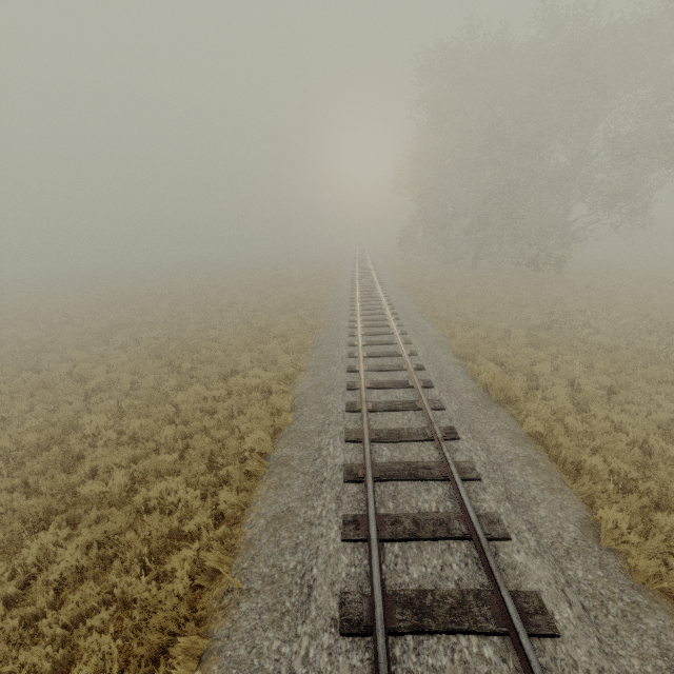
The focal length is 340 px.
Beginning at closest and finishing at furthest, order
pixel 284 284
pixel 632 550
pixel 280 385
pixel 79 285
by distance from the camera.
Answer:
pixel 632 550 → pixel 280 385 → pixel 284 284 → pixel 79 285

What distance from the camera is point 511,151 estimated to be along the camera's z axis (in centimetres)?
2267

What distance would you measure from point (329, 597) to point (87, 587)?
3.65m

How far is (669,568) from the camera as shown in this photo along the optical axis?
4.81m

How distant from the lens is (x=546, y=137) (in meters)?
23.5

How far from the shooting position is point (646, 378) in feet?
32.8

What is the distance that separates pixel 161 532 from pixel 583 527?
22.9 feet

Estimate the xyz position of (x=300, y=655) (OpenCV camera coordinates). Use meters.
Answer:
(-0.42, 3.64, 3.85)

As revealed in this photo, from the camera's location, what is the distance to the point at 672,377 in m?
10.3

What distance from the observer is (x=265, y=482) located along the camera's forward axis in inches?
268

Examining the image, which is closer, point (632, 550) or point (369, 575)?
point (369, 575)

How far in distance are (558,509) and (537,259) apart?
22.2 metres

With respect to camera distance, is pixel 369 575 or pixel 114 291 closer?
pixel 369 575

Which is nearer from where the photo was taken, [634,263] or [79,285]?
[634,263]

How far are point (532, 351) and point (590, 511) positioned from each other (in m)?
7.44

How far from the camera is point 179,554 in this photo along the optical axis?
521 cm

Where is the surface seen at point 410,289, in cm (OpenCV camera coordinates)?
(524, -343, 2411)

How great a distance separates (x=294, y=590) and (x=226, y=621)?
90 centimetres

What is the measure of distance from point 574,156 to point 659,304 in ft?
34.1

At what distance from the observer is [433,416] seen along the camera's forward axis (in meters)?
7.80

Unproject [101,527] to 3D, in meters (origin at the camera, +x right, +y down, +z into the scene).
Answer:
(-4.00, 3.23, 5.72)

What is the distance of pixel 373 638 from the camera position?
383cm

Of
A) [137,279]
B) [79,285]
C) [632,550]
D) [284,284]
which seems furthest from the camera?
[137,279]
